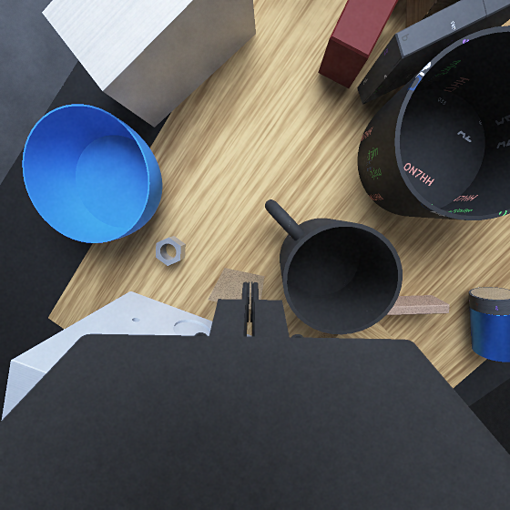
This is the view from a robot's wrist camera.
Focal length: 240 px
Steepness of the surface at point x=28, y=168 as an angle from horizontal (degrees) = 87
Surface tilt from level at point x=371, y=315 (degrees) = 89
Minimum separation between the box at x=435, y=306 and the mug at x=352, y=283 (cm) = 2.6
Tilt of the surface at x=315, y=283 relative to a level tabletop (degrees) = 0
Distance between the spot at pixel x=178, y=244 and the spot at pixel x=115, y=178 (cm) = 9.3
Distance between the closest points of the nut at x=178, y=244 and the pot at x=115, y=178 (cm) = 2.0
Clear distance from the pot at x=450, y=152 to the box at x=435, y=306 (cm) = 8.0
